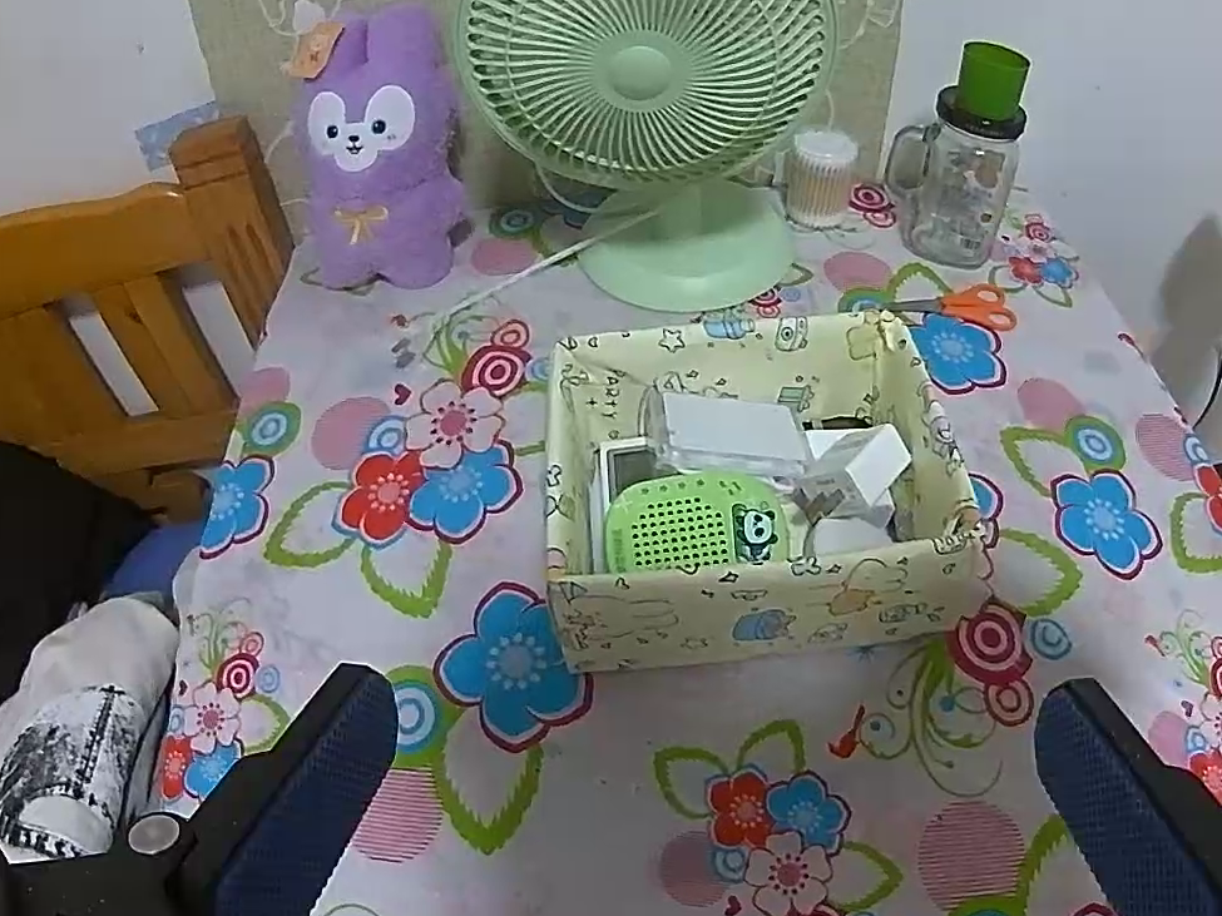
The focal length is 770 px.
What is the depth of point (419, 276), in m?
0.57
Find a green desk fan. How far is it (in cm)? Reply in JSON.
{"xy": [648, 67], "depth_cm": 37.1}
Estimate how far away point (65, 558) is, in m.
0.64
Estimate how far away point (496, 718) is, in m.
0.37
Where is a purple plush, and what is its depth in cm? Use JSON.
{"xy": [379, 154], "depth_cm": 50.0}
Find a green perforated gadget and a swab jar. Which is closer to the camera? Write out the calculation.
Green perforated gadget: pixel (692, 533), depth ≈ 38.1 cm
Swab jar: pixel (820, 176), depth ≈ 59.8 cm
Depths: 38.1 < 59.8
Answer: green perforated gadget
